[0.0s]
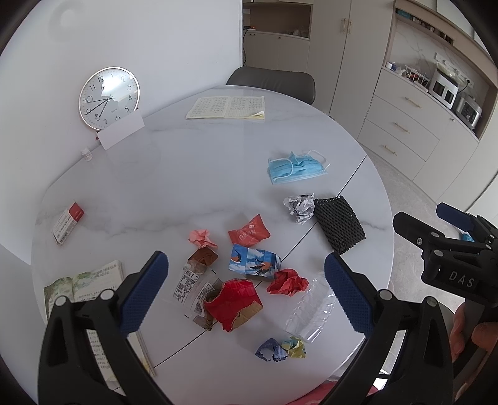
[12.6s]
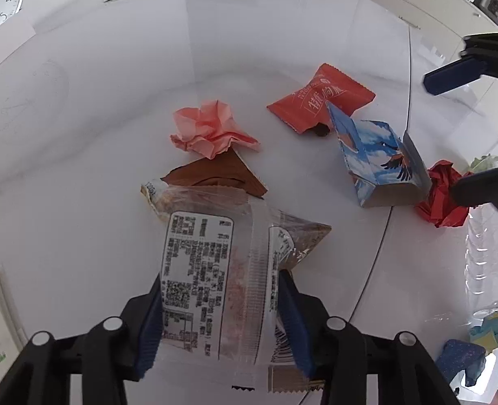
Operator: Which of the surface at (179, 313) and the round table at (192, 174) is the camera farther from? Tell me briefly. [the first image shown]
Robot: The round table at (192, 174) is the farther one.
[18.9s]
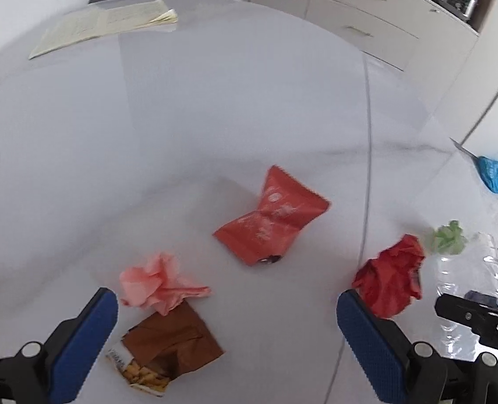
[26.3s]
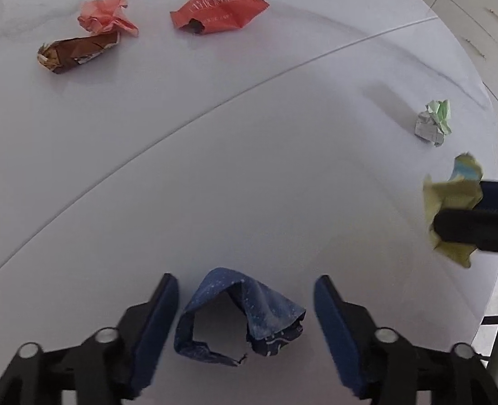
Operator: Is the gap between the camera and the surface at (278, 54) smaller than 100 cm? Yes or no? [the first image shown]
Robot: No
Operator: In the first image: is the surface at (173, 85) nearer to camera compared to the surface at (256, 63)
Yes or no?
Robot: Yes
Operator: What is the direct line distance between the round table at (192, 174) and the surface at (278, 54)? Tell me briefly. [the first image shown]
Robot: About 216.2 cm, straight-line.
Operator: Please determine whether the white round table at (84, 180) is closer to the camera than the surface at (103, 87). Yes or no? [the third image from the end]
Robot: Yes
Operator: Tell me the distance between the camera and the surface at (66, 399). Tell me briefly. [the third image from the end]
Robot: Maybe 4.3 cm.
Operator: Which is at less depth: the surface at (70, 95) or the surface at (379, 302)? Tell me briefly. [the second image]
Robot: The surface at (379, 302).
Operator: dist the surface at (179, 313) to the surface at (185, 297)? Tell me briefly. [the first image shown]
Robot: Estimated: 5.3 cm.
